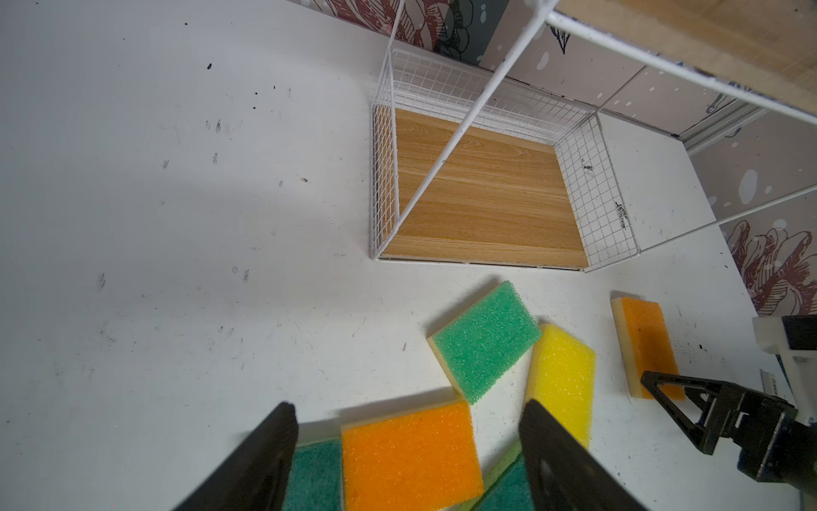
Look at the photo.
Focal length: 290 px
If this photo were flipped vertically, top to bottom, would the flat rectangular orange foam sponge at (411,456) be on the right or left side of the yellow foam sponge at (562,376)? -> left
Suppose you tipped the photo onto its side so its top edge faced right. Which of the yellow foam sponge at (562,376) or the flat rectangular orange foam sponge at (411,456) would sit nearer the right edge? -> the yellow foam sponge
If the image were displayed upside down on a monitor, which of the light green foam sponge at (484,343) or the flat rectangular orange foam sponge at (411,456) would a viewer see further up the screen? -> the flat rectangular orange foam sponge
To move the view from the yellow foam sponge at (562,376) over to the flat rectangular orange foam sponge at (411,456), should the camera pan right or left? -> left
